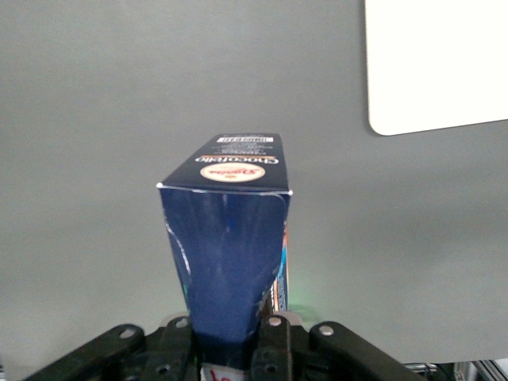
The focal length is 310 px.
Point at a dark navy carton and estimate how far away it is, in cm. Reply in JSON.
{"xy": [226, 198], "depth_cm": 8.2}
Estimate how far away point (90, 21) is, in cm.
47.7
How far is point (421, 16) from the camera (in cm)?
45.9
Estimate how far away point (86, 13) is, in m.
0.474
